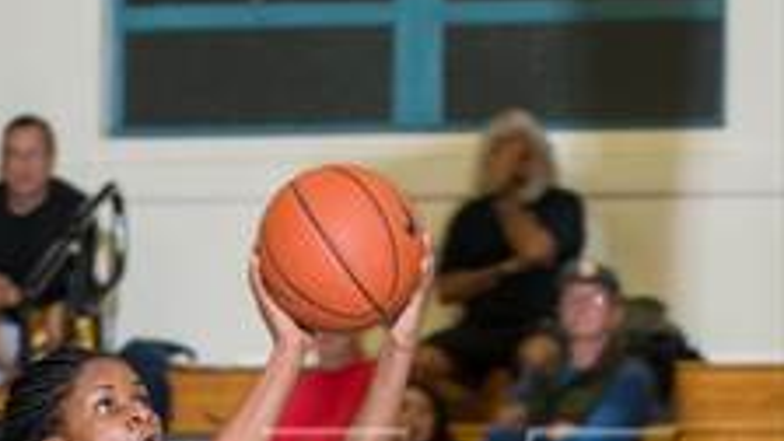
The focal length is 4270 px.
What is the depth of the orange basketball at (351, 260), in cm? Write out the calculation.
Edges: (253, 249), (428, 249)
Physical size ≈ 24.9 cm
Size in the image = 428 − 253 = 175 px
Distance = focal length × physical size / size in the image = 4270 × 24.9 / 175 = 607.6 cm
